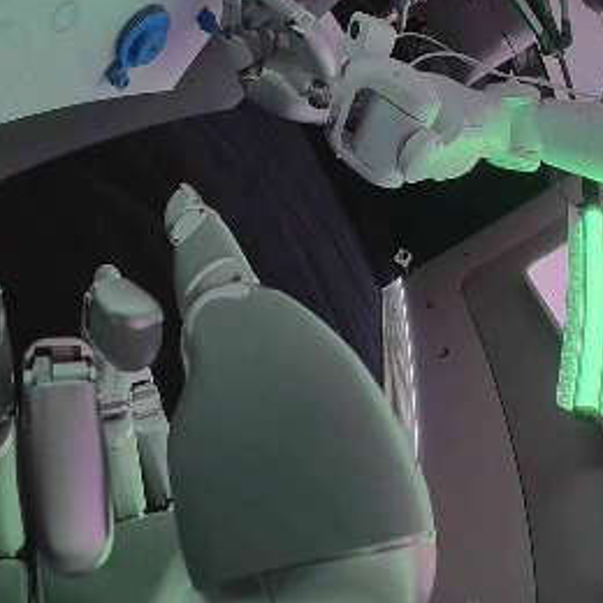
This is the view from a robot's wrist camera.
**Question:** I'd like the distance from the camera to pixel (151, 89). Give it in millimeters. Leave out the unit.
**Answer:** 358

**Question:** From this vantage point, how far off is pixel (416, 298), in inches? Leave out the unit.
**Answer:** 108.1

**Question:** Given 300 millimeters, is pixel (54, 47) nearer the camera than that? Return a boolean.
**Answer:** true

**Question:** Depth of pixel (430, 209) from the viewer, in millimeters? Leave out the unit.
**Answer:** 2786

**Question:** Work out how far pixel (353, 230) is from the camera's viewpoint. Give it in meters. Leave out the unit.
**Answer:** 2.853

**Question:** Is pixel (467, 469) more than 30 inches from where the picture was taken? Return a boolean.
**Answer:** true

